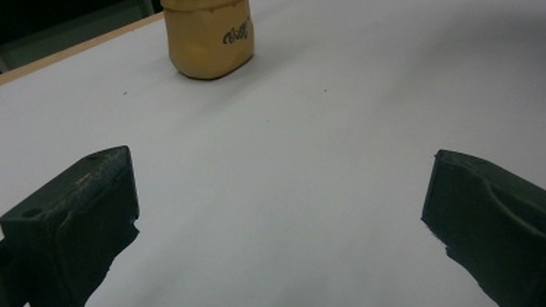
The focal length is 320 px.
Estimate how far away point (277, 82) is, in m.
0.279
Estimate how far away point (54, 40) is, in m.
1.459
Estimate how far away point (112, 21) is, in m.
1.618
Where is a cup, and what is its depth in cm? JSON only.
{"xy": [208, 35], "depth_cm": 26.4}
